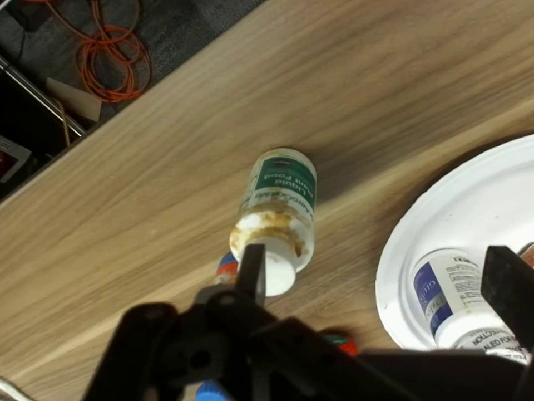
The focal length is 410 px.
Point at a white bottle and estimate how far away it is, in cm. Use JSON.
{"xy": [276, 213], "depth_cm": 19.1}
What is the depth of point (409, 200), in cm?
27.0
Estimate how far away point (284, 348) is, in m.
0.088
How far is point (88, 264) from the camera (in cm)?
31.3
